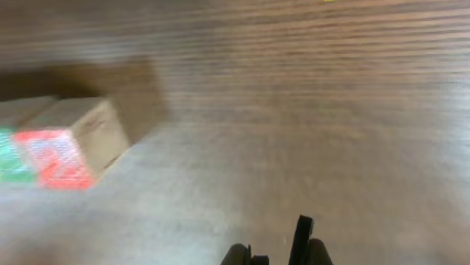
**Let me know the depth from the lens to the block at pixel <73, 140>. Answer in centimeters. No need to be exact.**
Looks like 14 cm.

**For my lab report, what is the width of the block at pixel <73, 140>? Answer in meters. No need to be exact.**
Maybe 0.04 m.

